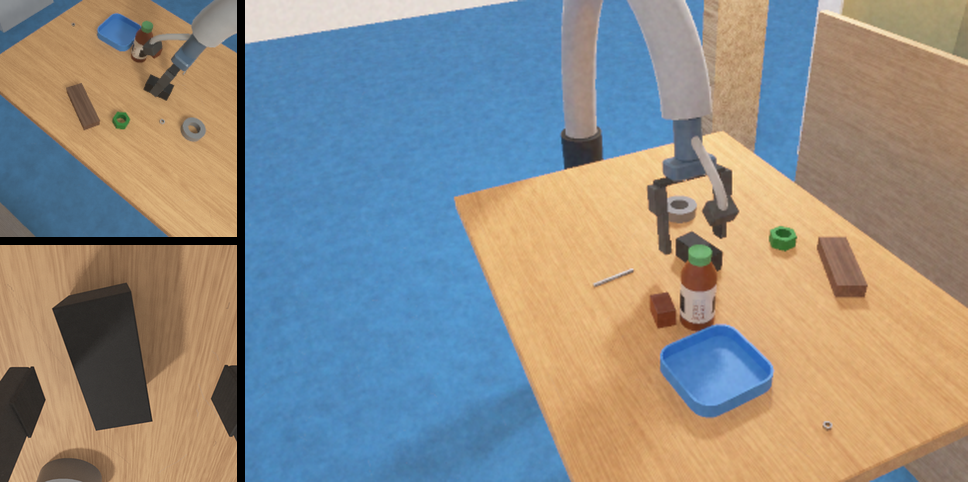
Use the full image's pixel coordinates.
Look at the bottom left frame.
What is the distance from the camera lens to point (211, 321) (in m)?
0.120

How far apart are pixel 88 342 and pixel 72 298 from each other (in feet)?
0.084

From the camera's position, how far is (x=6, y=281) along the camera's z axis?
0.108 metres

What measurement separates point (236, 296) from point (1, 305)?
13.7 centimetres

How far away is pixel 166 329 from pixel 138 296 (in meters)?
0.027

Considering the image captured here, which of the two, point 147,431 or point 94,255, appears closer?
point 94,255

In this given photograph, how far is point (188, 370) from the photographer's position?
136mm

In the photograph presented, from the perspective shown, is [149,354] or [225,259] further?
[149,354]

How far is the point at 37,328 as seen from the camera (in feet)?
0.395

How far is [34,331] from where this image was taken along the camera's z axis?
12.1cm

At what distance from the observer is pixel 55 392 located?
5.64 inches

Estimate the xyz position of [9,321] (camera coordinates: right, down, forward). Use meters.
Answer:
(-0.065, -0.025, 0.118)

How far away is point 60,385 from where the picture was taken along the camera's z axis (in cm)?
14.0

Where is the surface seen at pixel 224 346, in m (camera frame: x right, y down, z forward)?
(0.069, -0.011, 0.128)

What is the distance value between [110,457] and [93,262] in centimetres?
15.8

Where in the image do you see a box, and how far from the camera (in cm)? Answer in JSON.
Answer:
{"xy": [106, 354], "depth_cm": 9.0}

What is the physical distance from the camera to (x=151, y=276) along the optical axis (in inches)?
4.25

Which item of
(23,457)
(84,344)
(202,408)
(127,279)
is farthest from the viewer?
(23,457)
